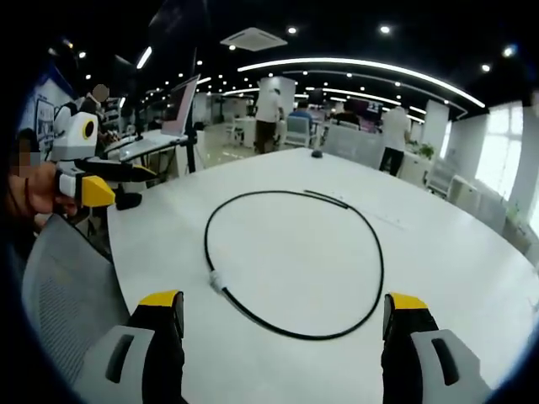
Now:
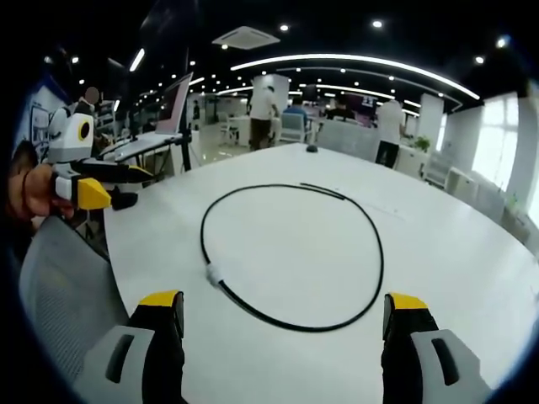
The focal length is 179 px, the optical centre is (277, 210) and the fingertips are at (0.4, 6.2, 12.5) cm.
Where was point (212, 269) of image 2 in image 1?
[215, 276]
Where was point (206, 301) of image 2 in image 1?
[209, 307]
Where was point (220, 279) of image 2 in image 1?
[223, 286]
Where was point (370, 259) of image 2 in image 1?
[371, 267]
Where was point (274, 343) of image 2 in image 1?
[275, 350]
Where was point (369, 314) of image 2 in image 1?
[368, 322]
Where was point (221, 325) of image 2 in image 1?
[223, 330]
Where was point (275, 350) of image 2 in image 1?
[276, 357]
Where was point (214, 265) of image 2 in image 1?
[217, 272]
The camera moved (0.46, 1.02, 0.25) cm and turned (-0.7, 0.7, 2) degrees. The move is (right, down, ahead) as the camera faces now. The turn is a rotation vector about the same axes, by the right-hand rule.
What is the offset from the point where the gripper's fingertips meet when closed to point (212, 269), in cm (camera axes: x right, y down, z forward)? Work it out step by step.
Match in image 1: (215, 276)
Lens distortion: small
Corrected for the turn = (215, 276) rotated by (0.7, -0.7, -2) degrees = (215, 276)
Disparity in y = 276 - 269 = 7 px, too small to triangulate
Depth by eye ~ 24.2 cm
Right of the camera ~ -9.6 cm
Down from the camera ~ 8.8 cm
From the fingertips = (right, down, depth) - fingertips = (-9.6, 8.8, 24.2) - (0.4, 6.2, 12.5) = (-10.0, 2.6, 11.7) cm
Would closing now pinch that exact spot? no
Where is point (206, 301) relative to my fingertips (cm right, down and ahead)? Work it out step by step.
Match in image 1: (209, 307)
Lens distortion: too large to triangulate
Depth by eye ~ 21.1 cm
Right of the camera ~ -9.8 cm
Down from the camera ~ 12.7 cm
From the fingertips = (right, down, depth) - fingertips = (-9.8, 12.7, 21.1) - (0.4, 6.2, 12.5) = (-10.2, 6.5, 8.6) cm
Would closing now pinch that exact spot? no
